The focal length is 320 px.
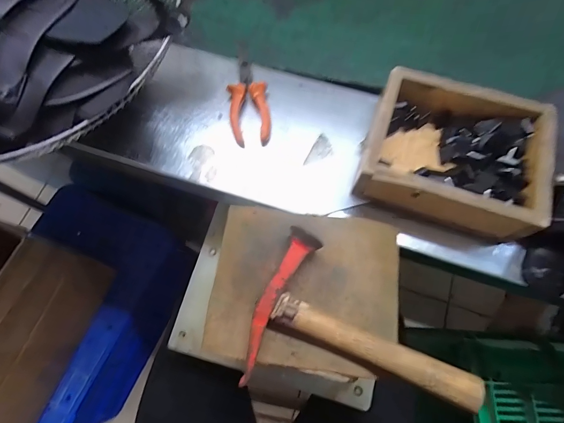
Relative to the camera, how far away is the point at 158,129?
41.8 centimetres

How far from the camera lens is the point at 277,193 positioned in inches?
15.78

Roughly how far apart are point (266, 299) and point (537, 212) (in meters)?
0.27

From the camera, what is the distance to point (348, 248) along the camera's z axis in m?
0.33

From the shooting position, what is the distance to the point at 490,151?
37.7cm

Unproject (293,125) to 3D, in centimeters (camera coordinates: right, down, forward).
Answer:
(1.5, -11.4, 42.4)

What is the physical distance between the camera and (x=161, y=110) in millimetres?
426

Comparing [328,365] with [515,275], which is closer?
[328,365]

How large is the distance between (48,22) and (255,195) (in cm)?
30.3

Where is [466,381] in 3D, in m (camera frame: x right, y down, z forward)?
(0.158, 0.146, 0.283)

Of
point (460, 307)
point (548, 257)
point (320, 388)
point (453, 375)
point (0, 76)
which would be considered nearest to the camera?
point (453, 375)

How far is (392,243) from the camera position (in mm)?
344

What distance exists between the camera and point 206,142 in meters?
0.42

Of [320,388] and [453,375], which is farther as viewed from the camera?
[320,388]

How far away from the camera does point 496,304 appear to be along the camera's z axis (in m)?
1.12

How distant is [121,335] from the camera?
2.699 ft

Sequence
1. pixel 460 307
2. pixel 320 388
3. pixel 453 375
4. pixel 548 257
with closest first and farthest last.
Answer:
pixel 453 375 < pixel 548 257 < pixel 320 388 < pixel 460 307

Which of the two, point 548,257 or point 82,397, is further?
point 82,397

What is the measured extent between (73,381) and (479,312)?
4.055 feet

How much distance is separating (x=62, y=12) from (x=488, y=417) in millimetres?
796

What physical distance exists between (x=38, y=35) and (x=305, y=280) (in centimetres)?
39.2

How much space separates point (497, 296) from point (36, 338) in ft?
4.35

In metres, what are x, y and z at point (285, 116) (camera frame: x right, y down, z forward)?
(0.004, -0.127, 0.428)
